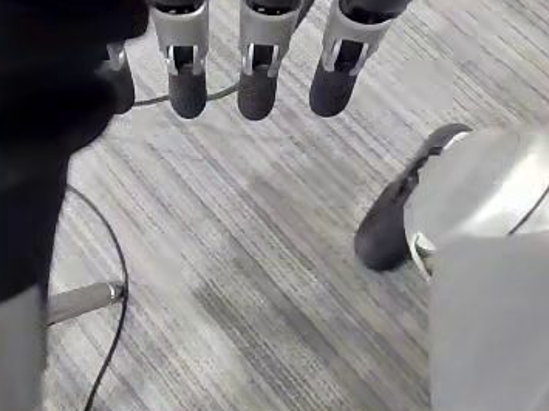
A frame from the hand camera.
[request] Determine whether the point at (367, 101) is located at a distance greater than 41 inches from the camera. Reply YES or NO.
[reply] NO.
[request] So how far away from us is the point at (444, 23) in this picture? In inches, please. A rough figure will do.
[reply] 25
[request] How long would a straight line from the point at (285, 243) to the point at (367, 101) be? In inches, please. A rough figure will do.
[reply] 8
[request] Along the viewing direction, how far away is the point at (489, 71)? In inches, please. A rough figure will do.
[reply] 24
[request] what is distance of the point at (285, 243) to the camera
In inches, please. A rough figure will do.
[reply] 24
